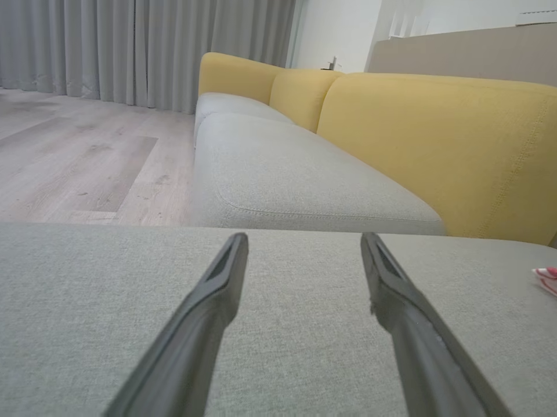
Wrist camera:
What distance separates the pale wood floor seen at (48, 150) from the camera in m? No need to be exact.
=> About 1.5 m
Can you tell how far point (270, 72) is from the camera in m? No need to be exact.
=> About 2.5 m
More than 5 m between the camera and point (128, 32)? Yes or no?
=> No
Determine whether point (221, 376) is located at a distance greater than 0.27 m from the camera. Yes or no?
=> No
